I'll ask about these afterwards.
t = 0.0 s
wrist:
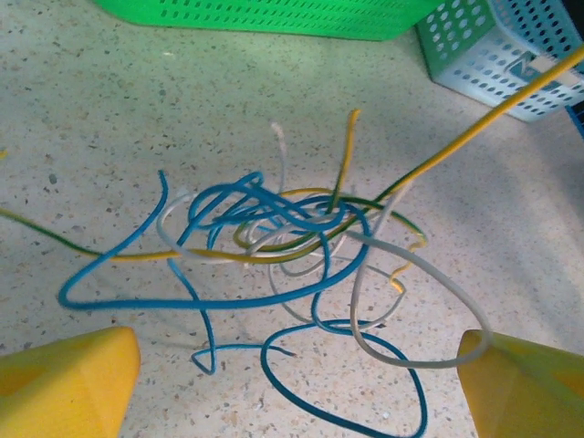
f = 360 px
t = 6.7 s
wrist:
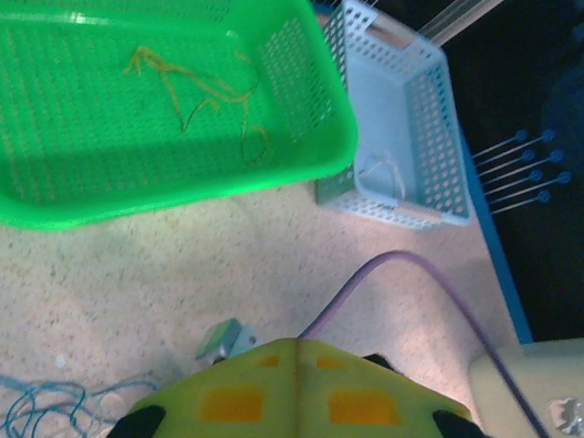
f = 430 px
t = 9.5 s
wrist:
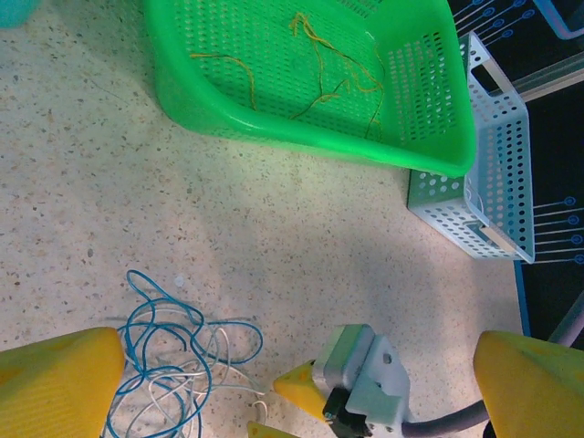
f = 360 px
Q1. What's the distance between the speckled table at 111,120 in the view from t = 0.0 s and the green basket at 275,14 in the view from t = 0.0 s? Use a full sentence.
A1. The distance separating the speckled table at 111,120 in the view from t = 0.0 s and the green basket at 275,14 in the view from t = 0.0 s is roughly 14.2 centimeters.

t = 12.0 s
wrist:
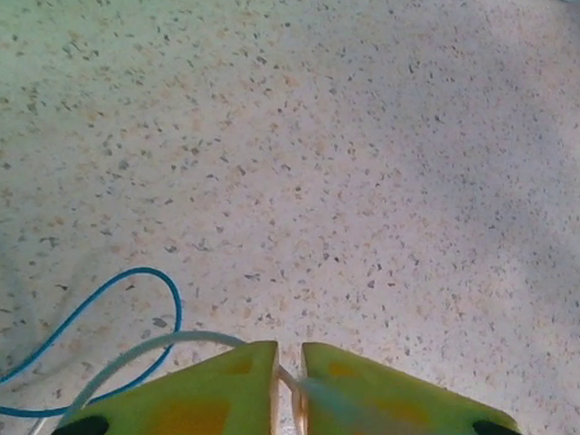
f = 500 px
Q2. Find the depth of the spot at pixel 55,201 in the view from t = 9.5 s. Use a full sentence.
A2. Seen from the camera, the spot at pixel 55,201 in the view from t = 9.5 s lies at a depth of 22.4 centimeters.

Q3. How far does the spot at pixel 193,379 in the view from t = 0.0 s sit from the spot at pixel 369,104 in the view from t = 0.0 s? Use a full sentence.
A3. The actual distance between the spot at pixel 369,104 in the view from t = 0.0 s and the spot at pixel 193,379 in the view from t = 0.0 s is close to 26.4 centimeters.

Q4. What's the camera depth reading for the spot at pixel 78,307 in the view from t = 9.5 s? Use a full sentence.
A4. The estimated depth of the spot at pixel 78,307 in the view from t = 9.5 s from the camera is 22.1 centimeters.

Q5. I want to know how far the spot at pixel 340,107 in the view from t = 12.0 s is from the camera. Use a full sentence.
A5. Relative to the camera, the spot at pixel 340,107 in the view from t = 12.0 s sits at a depth of 24.1 centimeters.

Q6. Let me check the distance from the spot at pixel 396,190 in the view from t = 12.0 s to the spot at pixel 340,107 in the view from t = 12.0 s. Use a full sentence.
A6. The real-world distance between the spot at pixel 396,190 in the view from t = 12.0 s and the spot at pixel 340,107 in the view from t = 12.0 s is approximately 5.0 centimeters.

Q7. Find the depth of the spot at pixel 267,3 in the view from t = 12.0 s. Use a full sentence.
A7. The distance between the lens and the spot at pixel 267,3 in the view from t = 12.0 s is 23.2 centimeters.

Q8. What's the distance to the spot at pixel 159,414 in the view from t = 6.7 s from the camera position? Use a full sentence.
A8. The spot at pixel 159,414 in the view from t = 6.7 s appears at a camera distance of 6.3 centimeters.

